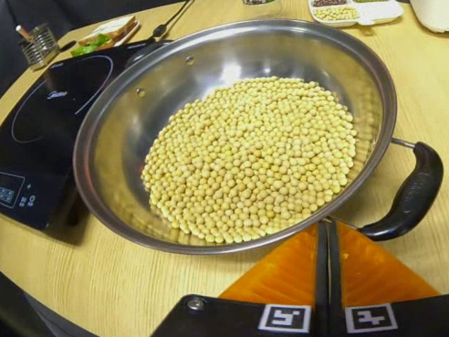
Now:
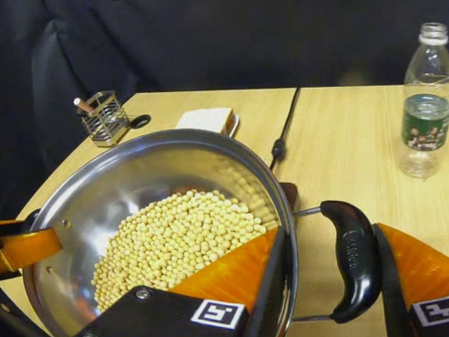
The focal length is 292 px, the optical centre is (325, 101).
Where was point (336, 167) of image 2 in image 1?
hidden
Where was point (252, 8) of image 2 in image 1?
out of view
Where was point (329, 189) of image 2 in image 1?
hidden
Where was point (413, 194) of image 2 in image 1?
hidden
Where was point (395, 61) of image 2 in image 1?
out of view
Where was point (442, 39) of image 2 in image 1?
out of view
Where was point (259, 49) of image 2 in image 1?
out of view
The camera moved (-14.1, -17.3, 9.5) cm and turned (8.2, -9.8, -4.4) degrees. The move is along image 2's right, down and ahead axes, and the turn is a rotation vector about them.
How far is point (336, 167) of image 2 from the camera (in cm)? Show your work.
Match in image 1: hidden, so can't triangulate
Depth by eye ≈ 40.8 cm
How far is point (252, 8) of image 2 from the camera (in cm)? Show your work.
Match in image 1: out of view, so can't triangulate
Depth by eye ≈ 58.5 cm
